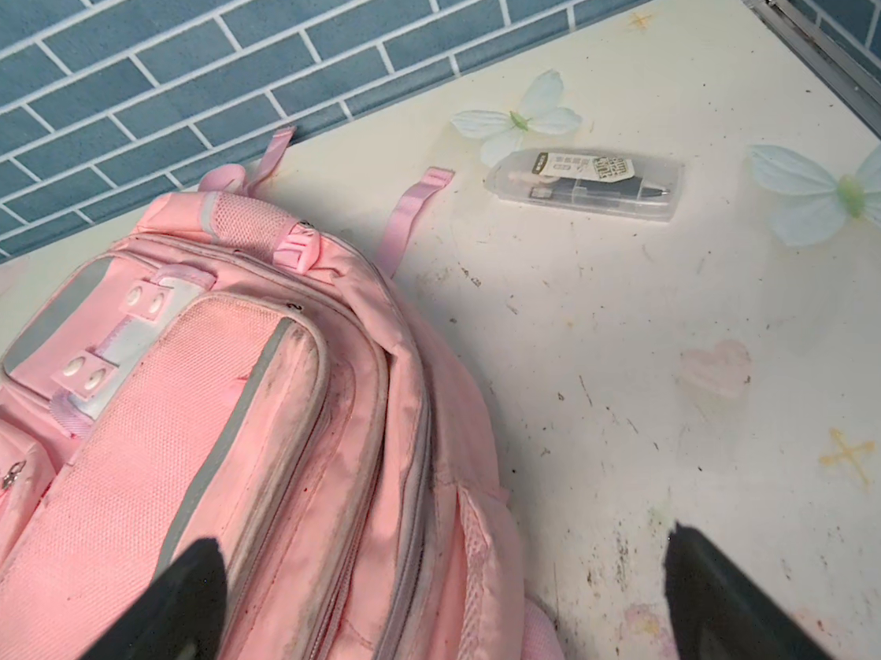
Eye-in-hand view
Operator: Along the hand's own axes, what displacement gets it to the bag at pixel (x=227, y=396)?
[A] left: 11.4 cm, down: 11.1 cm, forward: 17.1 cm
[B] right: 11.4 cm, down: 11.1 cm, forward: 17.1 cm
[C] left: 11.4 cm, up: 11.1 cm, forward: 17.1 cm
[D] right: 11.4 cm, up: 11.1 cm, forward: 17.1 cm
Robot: [A]
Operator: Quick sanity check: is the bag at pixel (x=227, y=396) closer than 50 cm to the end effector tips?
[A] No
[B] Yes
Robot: [B]
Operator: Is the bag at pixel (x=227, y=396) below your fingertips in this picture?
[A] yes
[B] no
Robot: [B]
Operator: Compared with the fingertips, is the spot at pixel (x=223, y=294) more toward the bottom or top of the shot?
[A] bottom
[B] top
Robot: [B]
